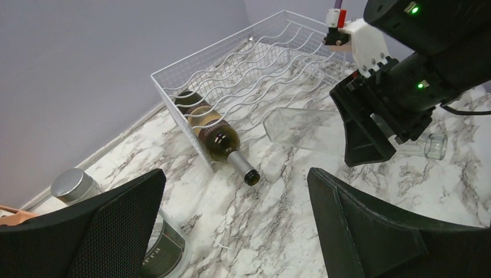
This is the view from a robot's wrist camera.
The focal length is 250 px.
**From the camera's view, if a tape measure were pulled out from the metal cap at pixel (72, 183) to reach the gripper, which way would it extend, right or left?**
right

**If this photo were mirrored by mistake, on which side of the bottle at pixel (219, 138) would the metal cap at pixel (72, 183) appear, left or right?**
right

